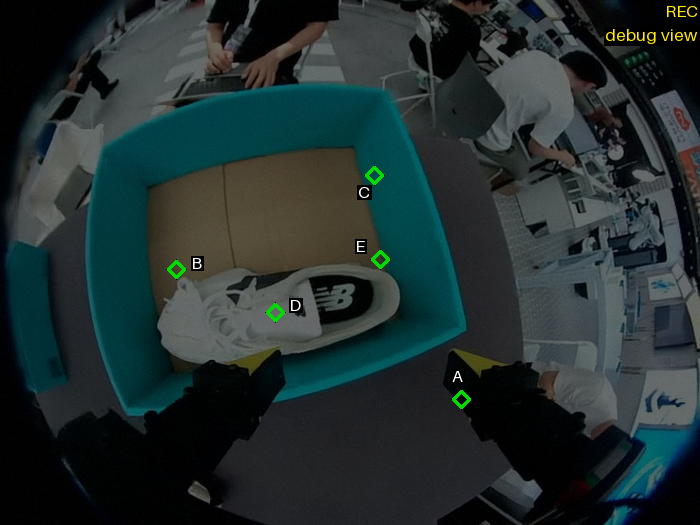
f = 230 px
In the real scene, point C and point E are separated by 12.2 cm, point to point.
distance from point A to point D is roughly 16.9 cm
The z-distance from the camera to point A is 8.9 cm.
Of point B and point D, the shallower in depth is point D.
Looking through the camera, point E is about 33.9 cm away.
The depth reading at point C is 30.3 cm.
